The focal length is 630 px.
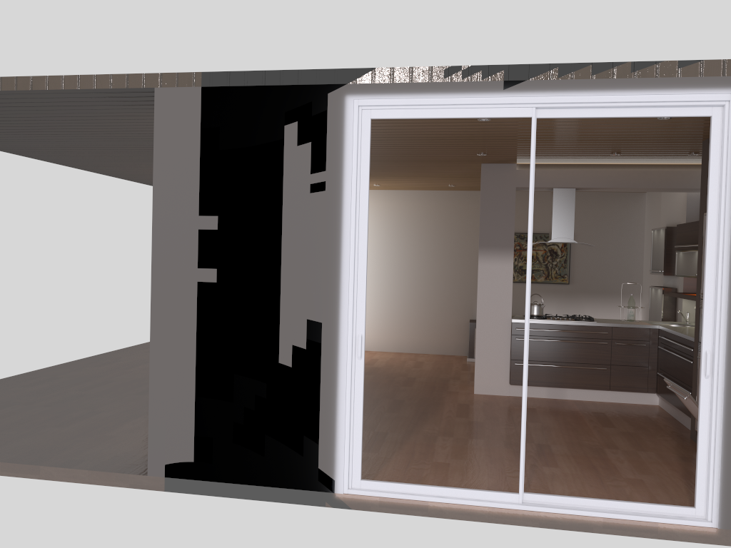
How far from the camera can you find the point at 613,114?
391 cm

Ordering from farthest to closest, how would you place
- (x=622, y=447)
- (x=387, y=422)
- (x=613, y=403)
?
(x=613, y=403)
(x=387, y=422)
(x=622, y=447)

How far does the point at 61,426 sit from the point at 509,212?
202 inches

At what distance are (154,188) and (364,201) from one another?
147 cm

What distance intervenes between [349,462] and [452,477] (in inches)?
33.6

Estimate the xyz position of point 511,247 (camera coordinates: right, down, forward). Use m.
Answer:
(1.69, -0.30, 7.34)

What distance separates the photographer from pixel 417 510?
4.11 m

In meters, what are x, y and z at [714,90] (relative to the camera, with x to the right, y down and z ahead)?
(2.07, -1.09, 3.76)

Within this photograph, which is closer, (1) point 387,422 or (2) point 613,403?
(1) point 387,422

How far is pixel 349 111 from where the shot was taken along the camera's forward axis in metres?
4.13

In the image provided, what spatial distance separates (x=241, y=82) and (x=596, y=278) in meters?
7.41

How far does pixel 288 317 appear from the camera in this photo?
4232 mm

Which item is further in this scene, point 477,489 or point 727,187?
point 477,489

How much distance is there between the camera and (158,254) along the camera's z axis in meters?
4.38

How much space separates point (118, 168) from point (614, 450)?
7.12m

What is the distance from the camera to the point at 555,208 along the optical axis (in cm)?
732

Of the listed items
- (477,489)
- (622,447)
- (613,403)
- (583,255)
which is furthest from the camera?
(583,255)

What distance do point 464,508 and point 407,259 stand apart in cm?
667

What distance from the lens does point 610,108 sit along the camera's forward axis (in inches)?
154

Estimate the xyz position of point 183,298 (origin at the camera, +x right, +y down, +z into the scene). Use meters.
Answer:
(-1.26, 0.17, 4.36)

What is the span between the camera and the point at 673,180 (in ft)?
23.1

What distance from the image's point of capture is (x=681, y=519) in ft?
12.7

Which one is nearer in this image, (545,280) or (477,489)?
(477,489)
